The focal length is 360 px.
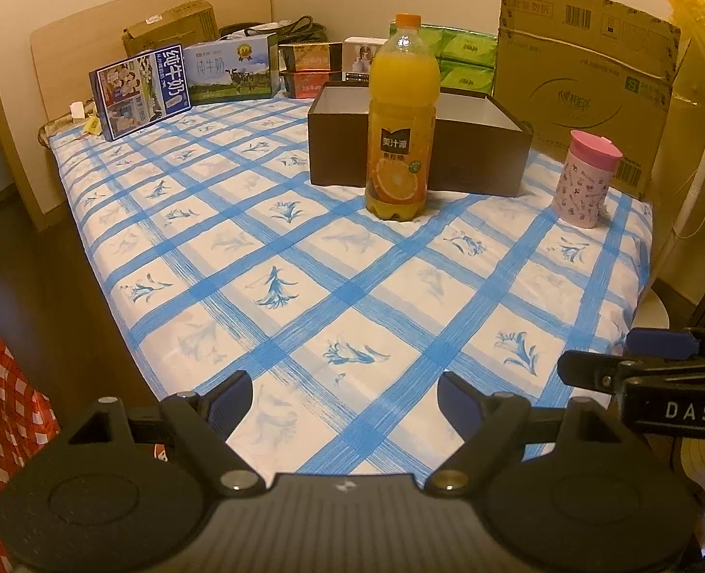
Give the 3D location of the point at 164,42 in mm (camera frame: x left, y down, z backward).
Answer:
(805, -1059, -1128)

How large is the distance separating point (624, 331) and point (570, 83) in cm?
52.7

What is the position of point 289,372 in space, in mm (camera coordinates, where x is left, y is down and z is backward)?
(55, 75, -306)

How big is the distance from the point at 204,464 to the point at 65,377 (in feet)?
4.025

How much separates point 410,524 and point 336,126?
0.503m

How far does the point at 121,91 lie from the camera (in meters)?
0.725

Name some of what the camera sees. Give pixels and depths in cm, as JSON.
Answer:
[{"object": "bed", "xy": [306, 254], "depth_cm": 42.4}, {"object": "juice bottle", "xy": [402, 123], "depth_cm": 39.3}, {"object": "open box", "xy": [475, 161], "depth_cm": 50.2}]

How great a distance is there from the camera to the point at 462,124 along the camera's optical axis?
463 mm

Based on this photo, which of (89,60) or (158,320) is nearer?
(158,320)

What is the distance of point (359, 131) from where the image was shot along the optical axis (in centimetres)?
47.9

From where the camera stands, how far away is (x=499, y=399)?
0.319 feet

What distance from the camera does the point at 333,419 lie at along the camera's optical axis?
274 millimetres

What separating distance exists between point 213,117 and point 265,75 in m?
0.213

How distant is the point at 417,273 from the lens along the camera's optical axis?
40.4 centimetres

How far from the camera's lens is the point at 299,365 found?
1.024 feet

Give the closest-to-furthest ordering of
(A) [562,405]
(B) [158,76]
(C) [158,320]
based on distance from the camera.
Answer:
1. (A) [562,405]
2. (C) [158,320]
3. (B) [158,76]

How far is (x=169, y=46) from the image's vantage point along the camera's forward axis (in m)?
0.767

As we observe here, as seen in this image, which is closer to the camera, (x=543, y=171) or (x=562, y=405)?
(x=562, y=405)
